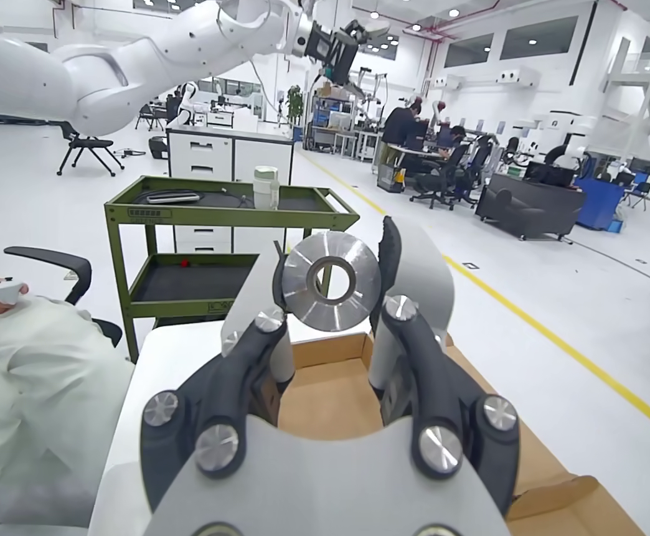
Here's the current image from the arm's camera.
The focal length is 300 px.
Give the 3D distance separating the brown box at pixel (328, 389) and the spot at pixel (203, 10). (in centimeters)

67.9 centimeters.

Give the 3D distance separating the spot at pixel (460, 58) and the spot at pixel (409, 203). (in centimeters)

477.0 centimeters.

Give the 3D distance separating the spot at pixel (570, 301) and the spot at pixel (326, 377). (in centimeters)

237.0 centimeters.

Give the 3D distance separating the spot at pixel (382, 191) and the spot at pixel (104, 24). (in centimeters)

682.6 centimeters.

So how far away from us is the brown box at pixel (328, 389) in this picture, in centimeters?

57.2 centimeters.

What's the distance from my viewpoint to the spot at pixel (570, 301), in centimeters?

208.8 centimeters.

